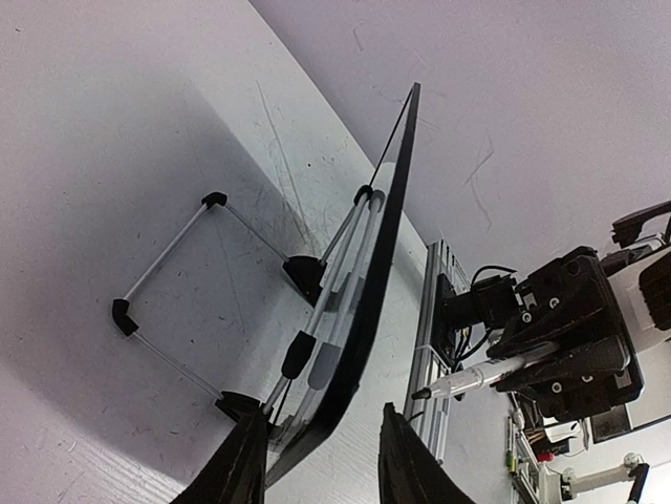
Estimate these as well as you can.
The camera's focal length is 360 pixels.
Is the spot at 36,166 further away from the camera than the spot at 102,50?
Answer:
no
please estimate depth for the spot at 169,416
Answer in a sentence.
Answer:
The depth of the spot at 169,416 is 8.3 inches.
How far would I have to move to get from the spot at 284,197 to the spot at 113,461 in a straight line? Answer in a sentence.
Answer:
Between the spot at 284,197 and the spot at 113,461, the distance is 12.6 inches.
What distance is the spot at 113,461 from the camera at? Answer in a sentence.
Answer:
The spot at 113,461 lies at roughly 6.5 inches from the camera.
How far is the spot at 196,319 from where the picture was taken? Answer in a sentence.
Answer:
The picture puts the spot at 196,319 at a depth of 10.3 inches.
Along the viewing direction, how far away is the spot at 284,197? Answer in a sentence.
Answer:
By my estimate, the spot at 284,197 is 16.2 inches from the camera.
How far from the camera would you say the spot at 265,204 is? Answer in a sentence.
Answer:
Looking through the camera, the spot at 265,204 is about 15.0 inches away.
